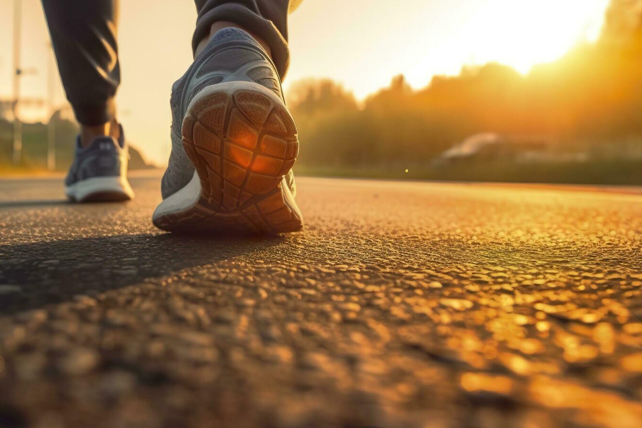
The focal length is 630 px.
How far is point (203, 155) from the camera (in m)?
0.465
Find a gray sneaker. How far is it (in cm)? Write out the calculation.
Position in the image: (231, 145)
Edges: (227, 233), (232, 28)
Size in pixels = √((232 - 227)² + (233 - 28)²) = 205 px
Physical size ≈ 16.0 cm
Depth = focal length × physical size / size in pixels = 630 × 16.0 / 205 = 49.2 cm
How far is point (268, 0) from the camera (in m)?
0.597
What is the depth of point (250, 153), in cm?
46.4
